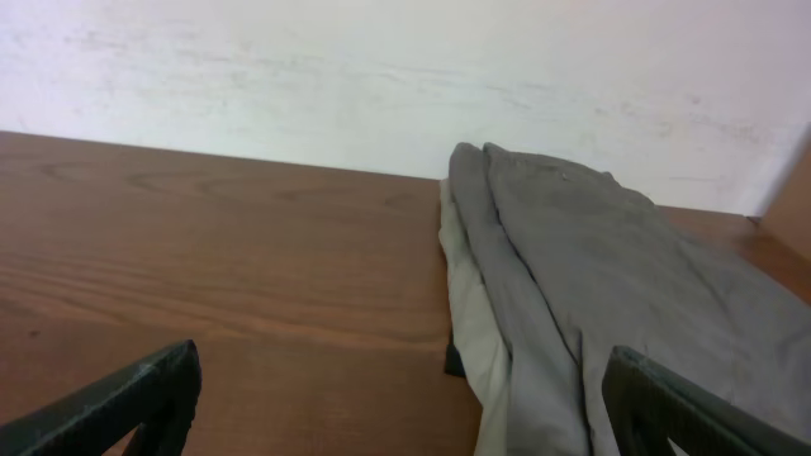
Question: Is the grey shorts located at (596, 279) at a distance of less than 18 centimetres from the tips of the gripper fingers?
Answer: No

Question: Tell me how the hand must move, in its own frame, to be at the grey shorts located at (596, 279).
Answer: Right by 15.6 centimetres / down by 10.5 centimetres / forward by 21.3 centimetres

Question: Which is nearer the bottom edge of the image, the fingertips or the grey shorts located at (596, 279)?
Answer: The fingertips

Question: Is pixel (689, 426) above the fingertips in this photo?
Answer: No

